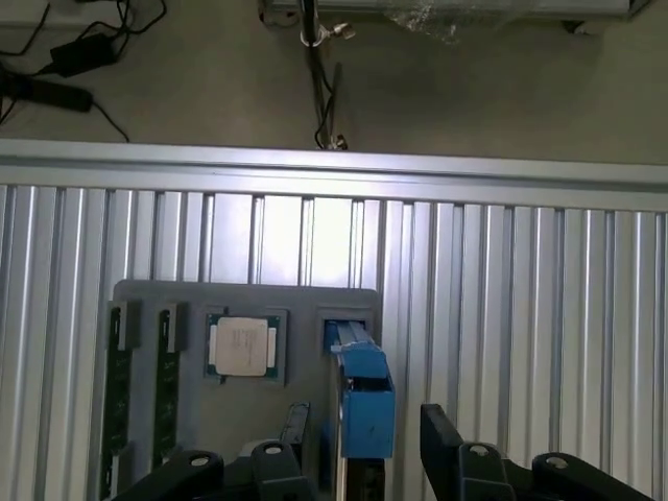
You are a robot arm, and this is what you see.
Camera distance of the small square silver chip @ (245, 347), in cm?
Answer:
29.7 centimetres
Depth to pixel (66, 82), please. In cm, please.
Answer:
117.6 centimetres
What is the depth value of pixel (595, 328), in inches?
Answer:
12.6 inches
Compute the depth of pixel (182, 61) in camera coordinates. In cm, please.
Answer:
118.2 centimetres
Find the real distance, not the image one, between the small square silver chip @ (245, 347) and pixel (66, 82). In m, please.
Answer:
1.264 metres
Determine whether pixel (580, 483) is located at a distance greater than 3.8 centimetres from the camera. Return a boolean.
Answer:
true
